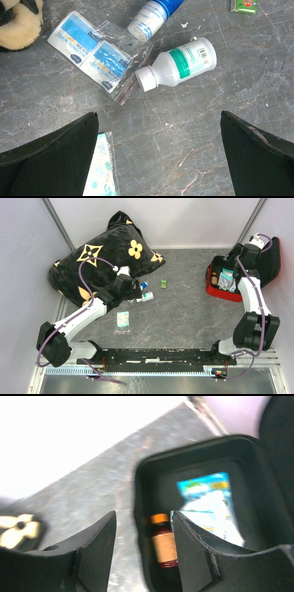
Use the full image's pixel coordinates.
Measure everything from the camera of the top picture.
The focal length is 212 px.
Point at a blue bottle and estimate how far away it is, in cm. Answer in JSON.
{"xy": [156, 10], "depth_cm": 24.4}
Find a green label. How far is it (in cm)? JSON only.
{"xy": [178, 64], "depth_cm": 25.3}
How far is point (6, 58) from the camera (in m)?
0.248
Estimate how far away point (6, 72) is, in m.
0.249
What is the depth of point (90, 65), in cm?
26.4
